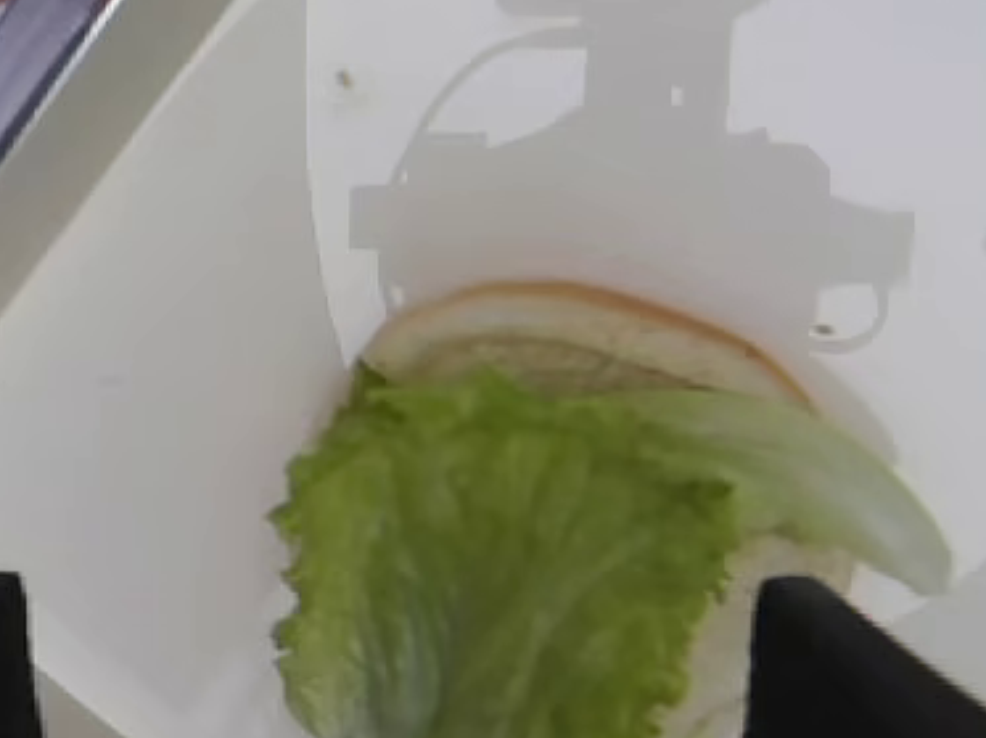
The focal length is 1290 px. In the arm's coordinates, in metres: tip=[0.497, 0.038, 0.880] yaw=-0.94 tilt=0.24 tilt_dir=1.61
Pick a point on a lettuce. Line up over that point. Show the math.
Lettuce: pixel (503, 609)
Going straight down, the gripper lands at: (476, 449)
Error right in the picture ≈ 0.004 m
Error up in the picture ≈ -0.023 m
Picture right, in the arm's axes = (cos(yaw), sin(yaw)) = (cos(-0.94), sin(-0.94)) = (0.590, -0.808)
Picture up, in the arm's axes = (-sin(yaw), cos(yaw)) = (0.808, 0.590)
Move = error right · picture right + error up · picture up = 0.004 · (0.590, -0.808) + (-0.023) · (0.808, 0.590) = (-0.016, -0.017) m
Target = tip + move = (0.497, 0.038) + (-0.016, -0.017) = (0.481, 0.021) m
Distance to move = √((-0.016)² + (-0.017)²) = 0.023 m
Lined up before the move (within 0.02 m)? 0.023 ≥ 0.02, so no
